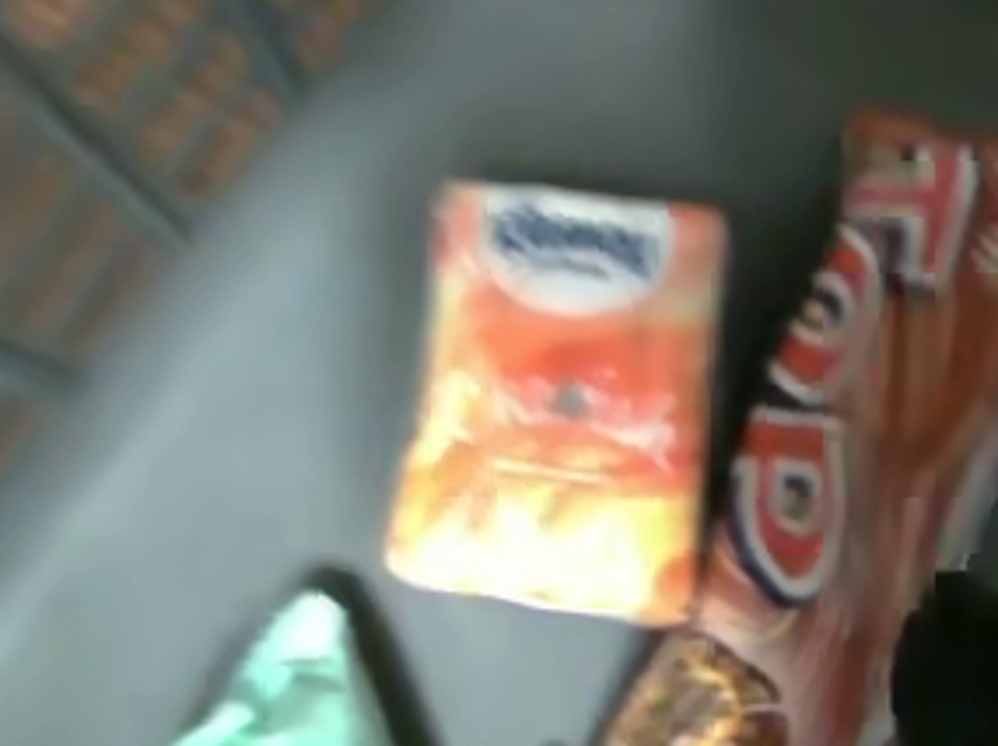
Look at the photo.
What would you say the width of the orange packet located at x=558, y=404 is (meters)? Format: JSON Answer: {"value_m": 0.051}
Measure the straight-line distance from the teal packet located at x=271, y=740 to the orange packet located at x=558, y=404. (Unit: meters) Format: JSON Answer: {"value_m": 0.074}
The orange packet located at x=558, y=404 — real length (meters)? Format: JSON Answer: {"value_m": 0.075}
